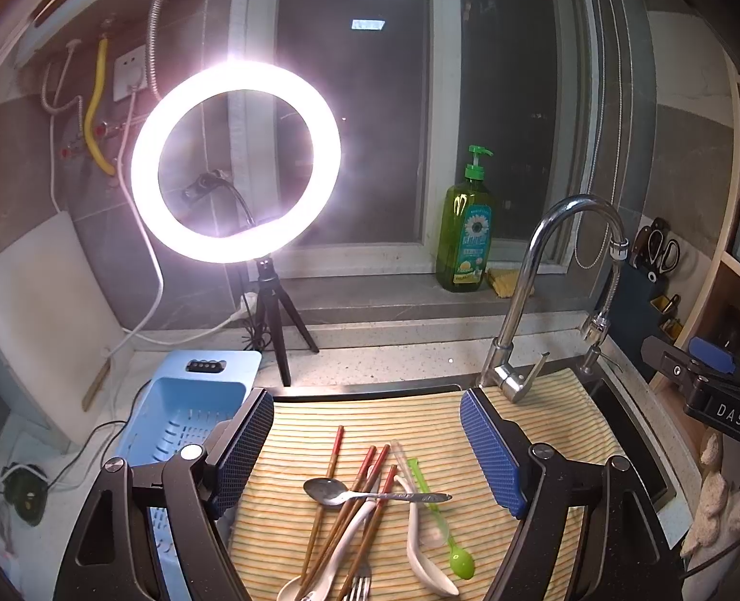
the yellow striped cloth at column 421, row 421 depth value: 381 mm
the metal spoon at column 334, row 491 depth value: 280 mm
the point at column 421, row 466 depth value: 321 mm
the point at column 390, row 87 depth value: 449 mm
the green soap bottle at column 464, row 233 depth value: 502 mm
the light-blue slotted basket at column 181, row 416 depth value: 381 mm
